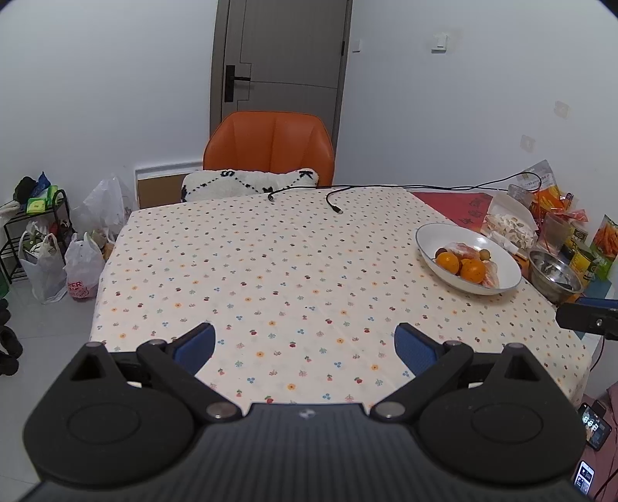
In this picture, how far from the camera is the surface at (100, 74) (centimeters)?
Approx. 107.8 cm.
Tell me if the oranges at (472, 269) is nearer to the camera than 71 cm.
Yes.
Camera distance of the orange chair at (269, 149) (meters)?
Approx. 1.042 m.
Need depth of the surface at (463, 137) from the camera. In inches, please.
Approx. 40.5 in.
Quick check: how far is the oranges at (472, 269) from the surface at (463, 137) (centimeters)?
Approx. 92.7 cm.
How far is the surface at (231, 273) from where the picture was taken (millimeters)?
Approx. 399 mm.
